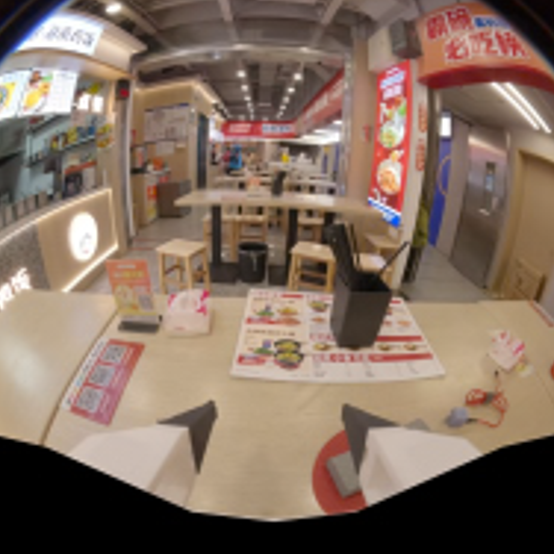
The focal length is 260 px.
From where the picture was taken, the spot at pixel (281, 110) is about 6167 mm away.
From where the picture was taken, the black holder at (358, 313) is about 446 mm away.
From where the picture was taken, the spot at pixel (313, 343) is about 492 mm away.
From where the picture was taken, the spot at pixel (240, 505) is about 207 mm away.
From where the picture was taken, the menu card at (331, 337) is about 512 mm away.
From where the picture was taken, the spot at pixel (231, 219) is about 2545 mm away.
